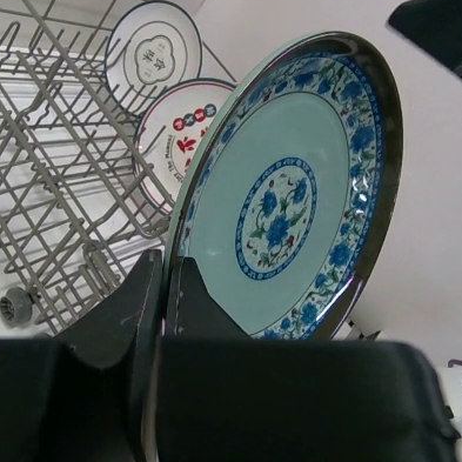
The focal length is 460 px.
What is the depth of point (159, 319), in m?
0.113
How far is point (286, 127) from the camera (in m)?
0.180
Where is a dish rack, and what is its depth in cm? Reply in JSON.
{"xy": [66, 169], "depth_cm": 57.8}
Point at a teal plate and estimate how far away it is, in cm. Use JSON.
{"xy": [286, 202], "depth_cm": 19.7}
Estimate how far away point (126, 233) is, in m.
0.596
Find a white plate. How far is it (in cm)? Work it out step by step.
Position in the image: (155, 40)
Edge pixels: (106, 80), (193, 23)
Size in pixels = √((193 − 106)² + (80 − 23)²) = 104 px
Real size ≈ 17.0 cm
Distance = focal length × real size / size in pixels = 460 × 17.0 / 104 = 75.2 cm
